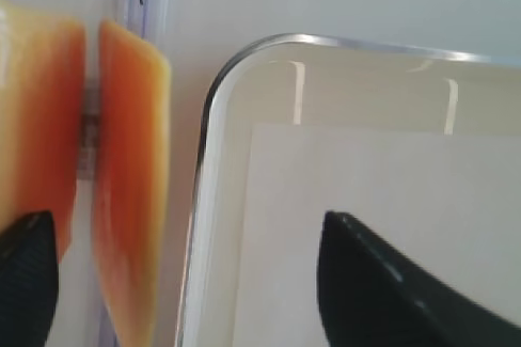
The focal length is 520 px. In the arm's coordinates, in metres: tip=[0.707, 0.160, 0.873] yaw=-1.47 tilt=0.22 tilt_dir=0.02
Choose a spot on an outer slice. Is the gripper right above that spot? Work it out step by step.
Outer slice: pixel (25, 146)
Spot straight below the gripper: (181, 151)
Offset right in the image ≈ -0.037 m
Offset up in the image ≈ 0.021 m
Image right, in the arm's axes = (cos(yaw), sin(yaw)) = (cos(-1.47), sin(-1.47)) = (0.101, -0.995)
Image up, in the arm's axes = (-sin(yaw), cos(yaw)) = (0.995, 0.101)
Move = offset right × image right + offset up × image up = -0.037 × (0.101, -0.995) + 0.021 × (0.995, 0.101) = (0.017, 0.039) m
Goal = tip + move = (0.707, 0.160) + (0.017, 0.039) = (0.724, 0.199) m
Length of the move = √(0.017² + 0.039²) = 0.043 m
Lined up (within 0.02 m)? 0.043 ≥ 0.02, so no
